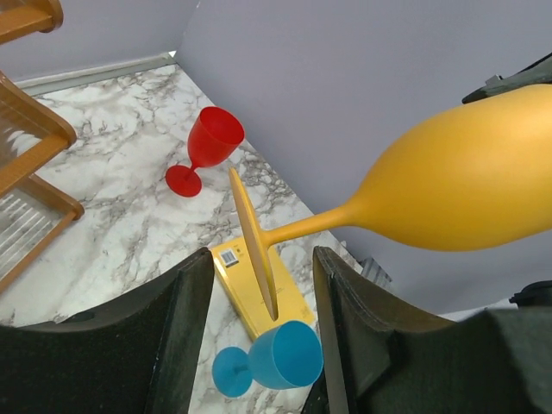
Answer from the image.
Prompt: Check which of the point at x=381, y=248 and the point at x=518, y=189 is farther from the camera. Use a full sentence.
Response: In this photo, of the point at x=381, y=248 and the point at x=518, y=189, the more distant one is the point at x=381, y=248.

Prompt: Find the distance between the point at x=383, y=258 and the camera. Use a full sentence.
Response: Looking through the camera, the point at x=383, y=258 is about 89 cm away.

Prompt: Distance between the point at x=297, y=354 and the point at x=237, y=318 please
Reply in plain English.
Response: Straight-line distance, the point at x=297, y=354 to the point at x=237, y=318: 15 cm.

